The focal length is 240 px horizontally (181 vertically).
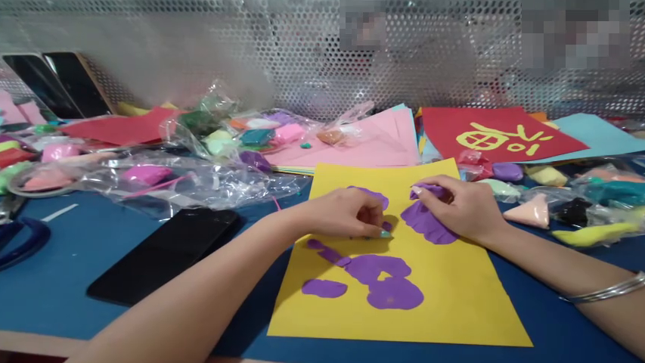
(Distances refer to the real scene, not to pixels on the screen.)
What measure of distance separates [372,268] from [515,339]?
0.439 ft

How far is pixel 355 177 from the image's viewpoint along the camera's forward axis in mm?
368

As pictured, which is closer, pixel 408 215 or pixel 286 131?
pixel 408 215

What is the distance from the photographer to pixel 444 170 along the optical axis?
340 millimetres

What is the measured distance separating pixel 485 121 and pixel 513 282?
42.7cm

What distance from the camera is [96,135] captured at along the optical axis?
1.800ft

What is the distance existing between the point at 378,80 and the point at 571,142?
437mm

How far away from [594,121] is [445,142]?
259 millimetres

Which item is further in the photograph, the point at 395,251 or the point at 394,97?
the point at 394,97

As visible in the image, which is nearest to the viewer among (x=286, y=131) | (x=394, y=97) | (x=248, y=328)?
(x=248, y=328)

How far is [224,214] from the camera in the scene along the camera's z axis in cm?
31.9

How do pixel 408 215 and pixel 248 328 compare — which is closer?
pixel 248 328

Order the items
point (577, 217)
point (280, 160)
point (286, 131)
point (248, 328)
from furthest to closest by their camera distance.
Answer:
1. point (286, 131)
2. point (280, 160)
3. point (577, 217)
4. point (248, 328)

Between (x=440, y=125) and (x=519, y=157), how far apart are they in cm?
17.7

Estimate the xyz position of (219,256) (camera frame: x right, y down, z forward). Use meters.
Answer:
(-0.080, 0.077, 0.186)

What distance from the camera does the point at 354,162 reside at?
0.41 m

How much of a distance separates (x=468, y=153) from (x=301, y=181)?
260mm

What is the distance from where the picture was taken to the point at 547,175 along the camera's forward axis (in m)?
0.33

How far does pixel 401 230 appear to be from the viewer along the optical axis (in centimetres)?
27.2

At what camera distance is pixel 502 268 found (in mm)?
211

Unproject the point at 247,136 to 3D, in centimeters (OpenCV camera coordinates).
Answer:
(-13.6, -10.5, 48.6)

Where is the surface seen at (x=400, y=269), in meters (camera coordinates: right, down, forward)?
(0.079, 0.118, 0.222)

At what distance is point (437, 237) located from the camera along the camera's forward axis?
0.847 ft
